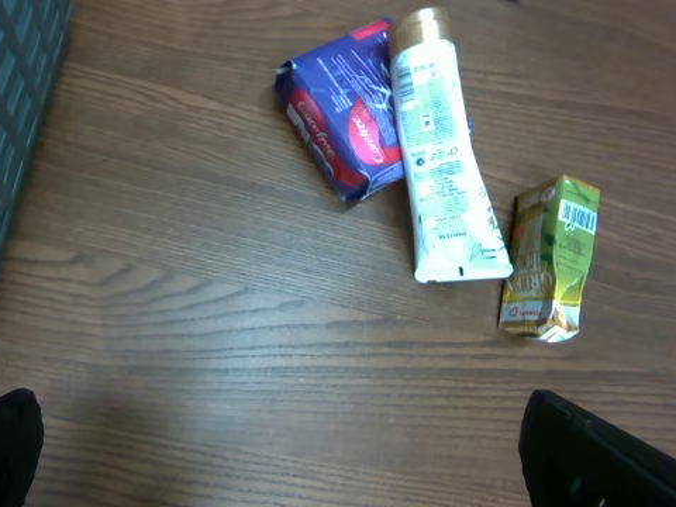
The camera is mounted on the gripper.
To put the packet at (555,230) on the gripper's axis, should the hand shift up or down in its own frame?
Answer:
Down.
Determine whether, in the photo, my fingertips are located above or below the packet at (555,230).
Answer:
Below.
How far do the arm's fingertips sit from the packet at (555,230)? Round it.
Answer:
Around 36cm.
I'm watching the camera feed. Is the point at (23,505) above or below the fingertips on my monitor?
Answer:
Below.
